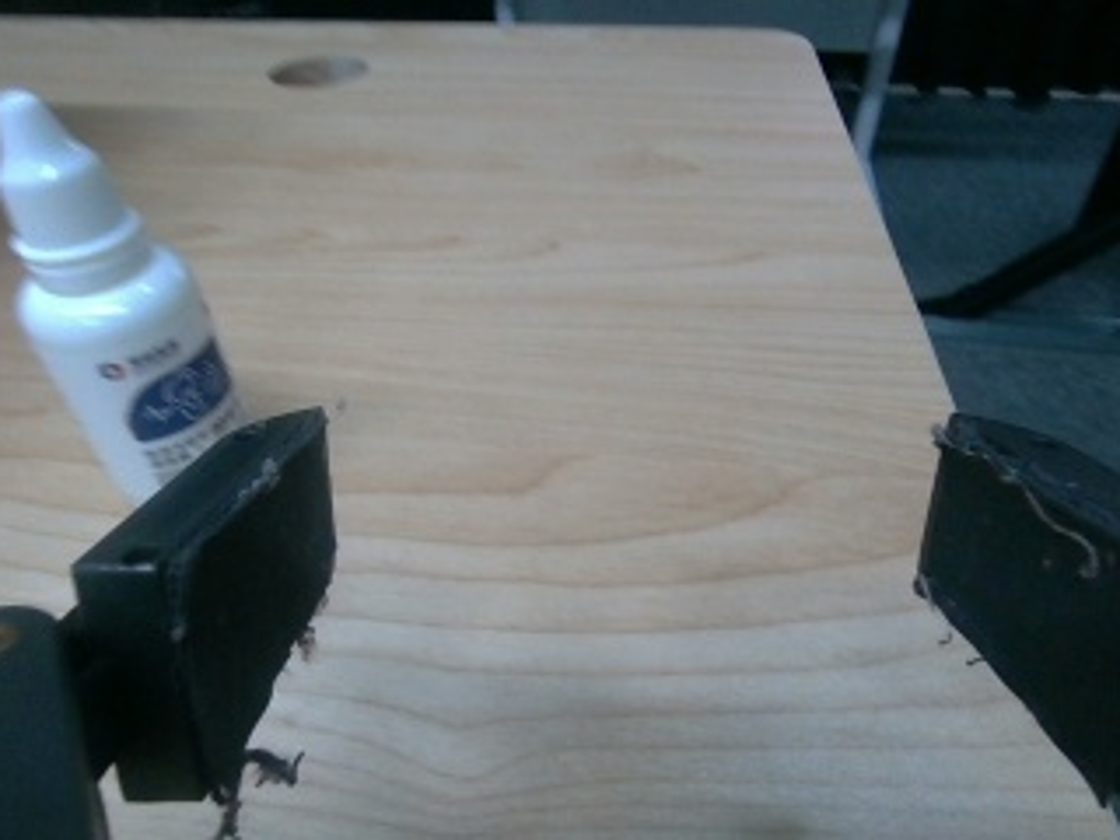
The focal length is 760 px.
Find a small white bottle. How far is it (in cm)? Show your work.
Location: (113, 309)
Endpoints: (24, 323), (156, 245)
Span in the image = √((156 - 24)² + (323 - 245)²) = 153 px
True span ≈ 2.7 cm
Distance from the camera = focal length × true span / span in the image = 760 × 2.7 / 153 = 13.4 cm
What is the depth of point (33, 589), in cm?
14.9
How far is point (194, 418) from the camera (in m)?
0.15
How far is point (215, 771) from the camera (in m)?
0.07
